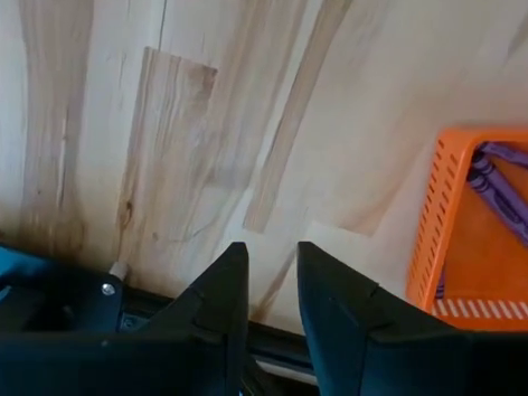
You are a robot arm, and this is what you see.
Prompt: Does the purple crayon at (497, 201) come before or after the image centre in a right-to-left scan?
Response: Before

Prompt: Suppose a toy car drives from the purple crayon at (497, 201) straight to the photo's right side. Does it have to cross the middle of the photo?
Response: No

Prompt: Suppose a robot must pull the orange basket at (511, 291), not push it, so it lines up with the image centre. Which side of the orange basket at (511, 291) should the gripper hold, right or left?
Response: Left

